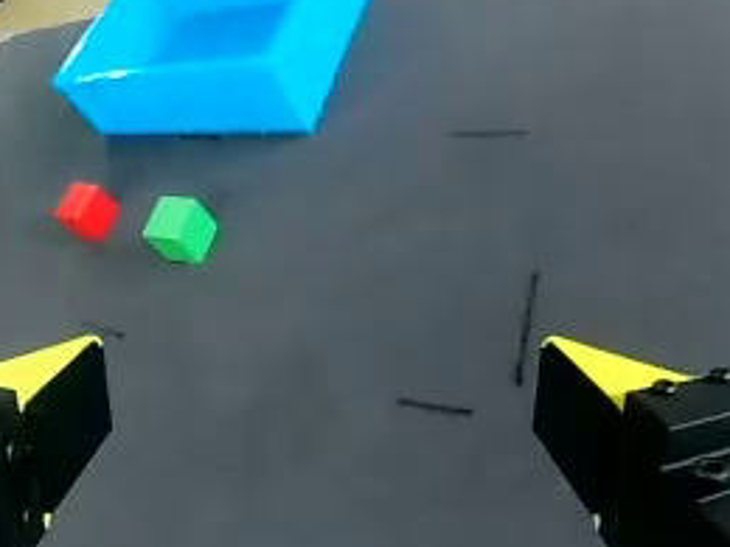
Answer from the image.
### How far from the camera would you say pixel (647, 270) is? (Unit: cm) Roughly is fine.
27 centimetres

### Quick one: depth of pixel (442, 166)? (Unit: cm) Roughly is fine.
34 centimetres

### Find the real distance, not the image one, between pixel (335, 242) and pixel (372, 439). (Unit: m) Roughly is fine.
0.12 metres

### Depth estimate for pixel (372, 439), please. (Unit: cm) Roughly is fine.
28 centimetres

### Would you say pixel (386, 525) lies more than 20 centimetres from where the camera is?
yep

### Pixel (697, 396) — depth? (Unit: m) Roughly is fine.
0.09 metres

